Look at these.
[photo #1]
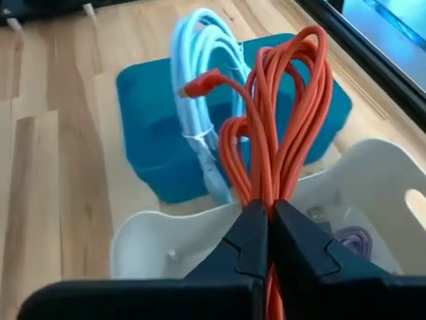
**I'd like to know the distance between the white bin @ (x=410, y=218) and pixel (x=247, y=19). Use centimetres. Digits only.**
37.6

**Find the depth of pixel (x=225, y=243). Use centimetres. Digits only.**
7.2

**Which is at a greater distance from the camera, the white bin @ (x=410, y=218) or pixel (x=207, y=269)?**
white bin @ (x=410, y=218)

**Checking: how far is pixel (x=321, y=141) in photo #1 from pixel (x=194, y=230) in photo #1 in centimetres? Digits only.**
13.6

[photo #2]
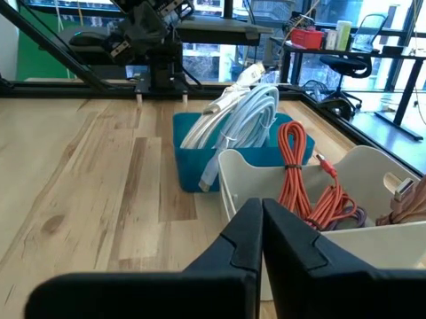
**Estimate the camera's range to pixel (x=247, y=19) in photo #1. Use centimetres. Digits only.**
46.3

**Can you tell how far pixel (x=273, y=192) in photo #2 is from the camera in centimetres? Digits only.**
34.3

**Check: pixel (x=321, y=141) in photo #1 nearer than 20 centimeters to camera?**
no

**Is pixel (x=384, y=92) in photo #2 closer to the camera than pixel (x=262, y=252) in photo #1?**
no

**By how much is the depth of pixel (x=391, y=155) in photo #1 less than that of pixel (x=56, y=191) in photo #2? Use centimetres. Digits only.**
17.6

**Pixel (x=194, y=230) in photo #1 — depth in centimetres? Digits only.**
22.2

